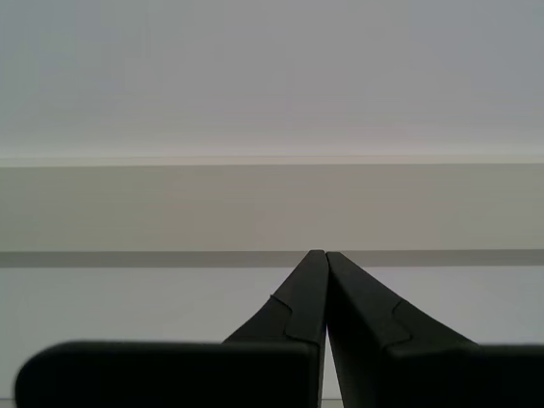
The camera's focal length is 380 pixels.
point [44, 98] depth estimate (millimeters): 279
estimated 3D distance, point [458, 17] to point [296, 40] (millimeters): 114
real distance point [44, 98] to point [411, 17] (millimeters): 270
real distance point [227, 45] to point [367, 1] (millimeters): 103
